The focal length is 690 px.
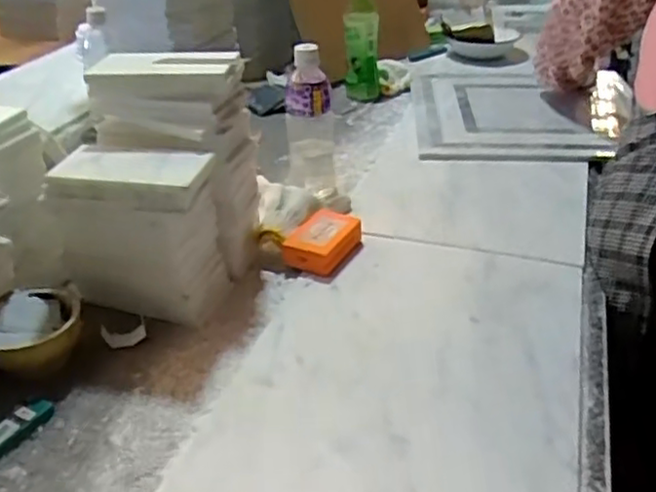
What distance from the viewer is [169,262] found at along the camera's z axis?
2.199 ft

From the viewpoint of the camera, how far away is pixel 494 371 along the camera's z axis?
2.095ft

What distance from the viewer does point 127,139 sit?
2.353 feet

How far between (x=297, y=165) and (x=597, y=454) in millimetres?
537

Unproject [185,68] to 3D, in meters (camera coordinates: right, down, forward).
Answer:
(-0.148, -0.184, 0.706)

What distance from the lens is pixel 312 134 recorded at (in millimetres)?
926

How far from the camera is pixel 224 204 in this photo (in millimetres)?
739

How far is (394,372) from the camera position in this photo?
638mm

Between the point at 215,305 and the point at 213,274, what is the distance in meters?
0.034

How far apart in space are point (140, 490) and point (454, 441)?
254 millimetres

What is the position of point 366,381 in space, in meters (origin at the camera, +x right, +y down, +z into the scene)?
(0.034, 0.123, 0.628)

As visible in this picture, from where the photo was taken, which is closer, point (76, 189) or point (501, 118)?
point (76, 189)

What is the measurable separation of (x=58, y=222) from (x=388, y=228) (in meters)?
0.379

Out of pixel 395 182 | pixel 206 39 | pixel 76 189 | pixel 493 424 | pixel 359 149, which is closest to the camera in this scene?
pixel 493 424

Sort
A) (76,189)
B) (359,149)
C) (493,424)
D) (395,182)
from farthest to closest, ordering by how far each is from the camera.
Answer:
(359,149) > (395,182) > (76,189) > (493,424)

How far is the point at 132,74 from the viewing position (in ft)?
2.293

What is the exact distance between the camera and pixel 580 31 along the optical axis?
38.44 inches

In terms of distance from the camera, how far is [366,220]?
84.9 cm

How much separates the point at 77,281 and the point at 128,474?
0.278 meters

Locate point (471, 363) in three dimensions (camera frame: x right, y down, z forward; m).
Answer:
(0.132, 0.109, 0.642)

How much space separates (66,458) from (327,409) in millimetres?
220

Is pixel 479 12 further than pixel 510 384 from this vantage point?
Yes

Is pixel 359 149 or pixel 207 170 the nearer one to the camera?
pixel 207 170
